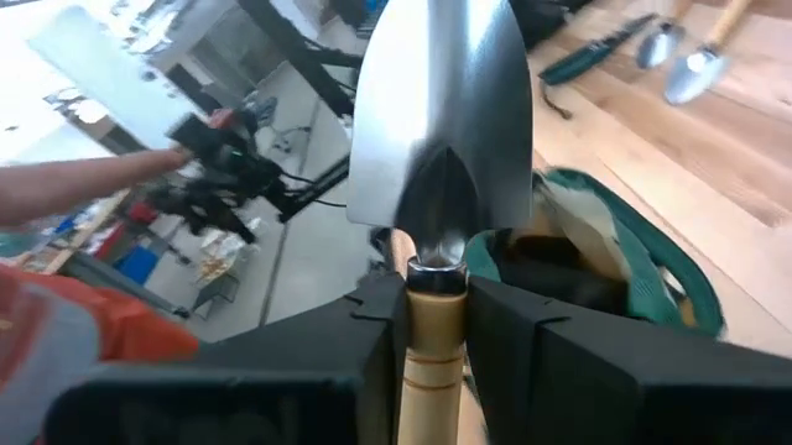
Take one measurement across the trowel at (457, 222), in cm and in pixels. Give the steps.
Physical size ≈ 4.3 cm
Opposite edges: (363, 222), (526, 222)
Size in pixels = 526 - 363 = 163 px
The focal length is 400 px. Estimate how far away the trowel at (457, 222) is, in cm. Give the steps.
Depth = focal length * physical size / size in pixels = 400 * 4.3 / 163 = 10.6 cm
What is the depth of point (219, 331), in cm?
274.4
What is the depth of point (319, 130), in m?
4.357
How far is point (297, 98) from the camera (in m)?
4.785
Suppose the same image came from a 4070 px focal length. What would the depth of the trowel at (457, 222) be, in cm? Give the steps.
Depth = focal length * physical size / size in pixels = 4070 * 4.3 / 163 = 107.4 cm
